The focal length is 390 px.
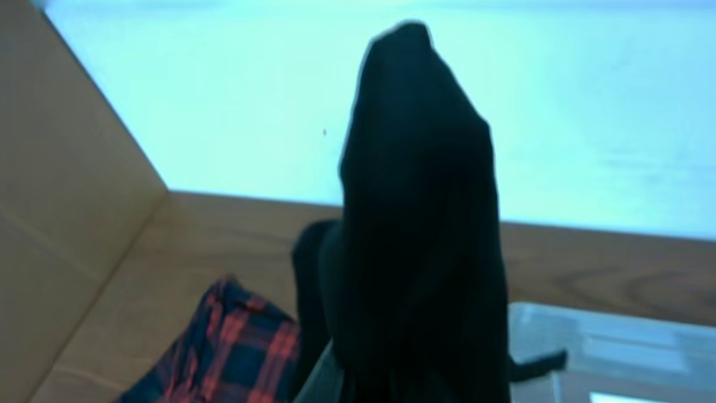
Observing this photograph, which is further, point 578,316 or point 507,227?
point 507,227

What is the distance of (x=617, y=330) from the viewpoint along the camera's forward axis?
40.9 cm

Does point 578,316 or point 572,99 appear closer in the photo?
point 578,316

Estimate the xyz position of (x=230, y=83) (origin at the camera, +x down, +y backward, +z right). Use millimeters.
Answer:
(-166, -553, -180)

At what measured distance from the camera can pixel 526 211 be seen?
632 mm

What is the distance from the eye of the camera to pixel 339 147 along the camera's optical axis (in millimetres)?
607

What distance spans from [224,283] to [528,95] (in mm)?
508

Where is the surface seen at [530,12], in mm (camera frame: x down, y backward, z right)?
(-199, -406, 181)

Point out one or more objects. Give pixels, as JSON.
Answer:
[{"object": "black garment", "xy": [421, 225]}]

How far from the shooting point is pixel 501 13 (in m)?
0.41

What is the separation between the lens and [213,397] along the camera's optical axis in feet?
1.63

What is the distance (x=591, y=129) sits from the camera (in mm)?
495

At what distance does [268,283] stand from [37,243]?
1.063ft

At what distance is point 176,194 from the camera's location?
775 millimetres

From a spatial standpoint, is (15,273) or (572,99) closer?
(572,99)

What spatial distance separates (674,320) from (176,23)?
773mm

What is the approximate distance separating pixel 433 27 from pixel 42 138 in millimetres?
538

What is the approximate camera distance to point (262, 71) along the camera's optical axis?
0.53 meters
